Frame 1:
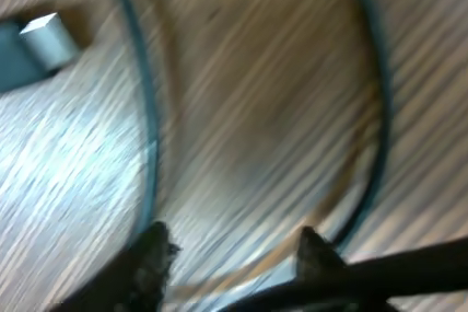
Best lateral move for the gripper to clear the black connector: right.
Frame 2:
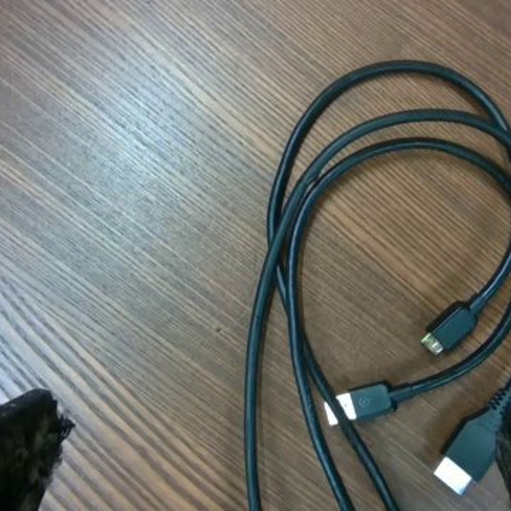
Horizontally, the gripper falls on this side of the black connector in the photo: left
